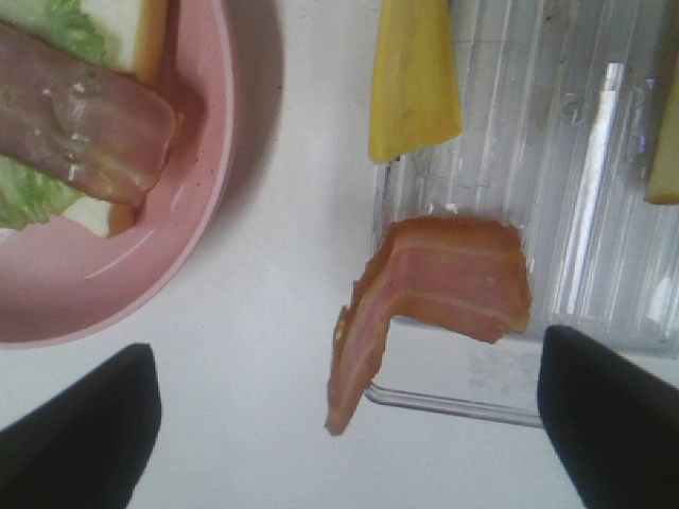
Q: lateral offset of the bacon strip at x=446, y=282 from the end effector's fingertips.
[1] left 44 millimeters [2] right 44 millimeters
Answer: 2
